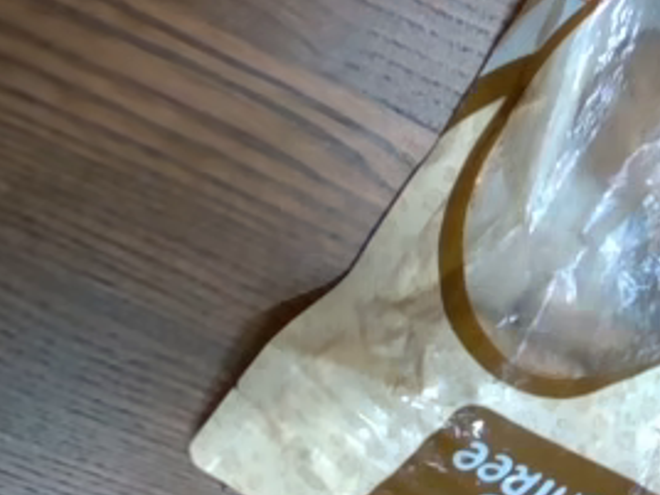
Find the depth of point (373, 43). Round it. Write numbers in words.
nineteen centimetres
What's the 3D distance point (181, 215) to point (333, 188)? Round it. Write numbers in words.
four centimetres
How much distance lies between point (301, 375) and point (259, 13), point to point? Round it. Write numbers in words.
nine centimetres
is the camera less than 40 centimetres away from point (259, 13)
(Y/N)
Y
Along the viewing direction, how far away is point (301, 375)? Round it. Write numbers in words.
twenty centimetres
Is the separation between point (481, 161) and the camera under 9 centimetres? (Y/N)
N
